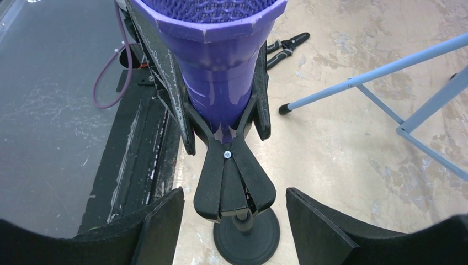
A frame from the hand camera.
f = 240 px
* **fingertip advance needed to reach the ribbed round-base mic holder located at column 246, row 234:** 93mm
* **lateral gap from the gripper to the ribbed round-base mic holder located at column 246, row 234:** 17mm to the right
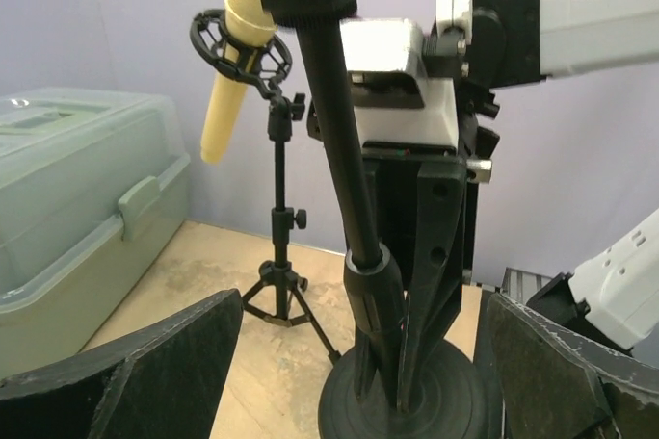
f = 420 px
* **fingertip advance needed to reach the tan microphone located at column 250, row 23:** 305mm
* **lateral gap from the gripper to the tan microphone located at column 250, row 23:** 113mm to the left
